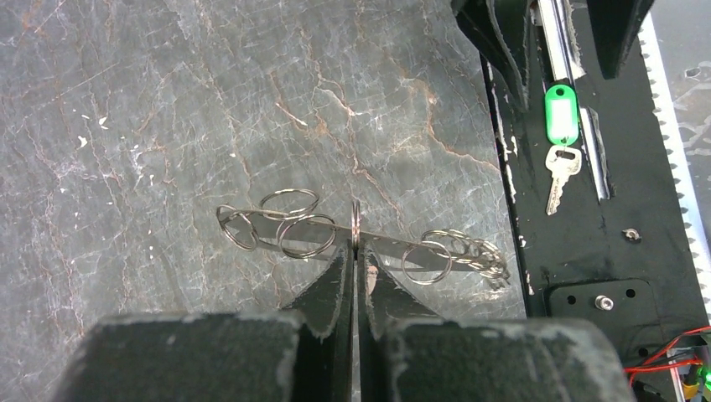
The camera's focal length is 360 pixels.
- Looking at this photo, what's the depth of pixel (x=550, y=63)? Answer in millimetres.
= 284
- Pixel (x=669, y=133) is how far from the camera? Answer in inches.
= 10.5
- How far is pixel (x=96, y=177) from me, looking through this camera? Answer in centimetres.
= 31.2
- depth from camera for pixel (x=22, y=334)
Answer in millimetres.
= 303
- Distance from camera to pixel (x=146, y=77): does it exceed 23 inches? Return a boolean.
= false
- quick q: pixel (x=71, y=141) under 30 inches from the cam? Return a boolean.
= true
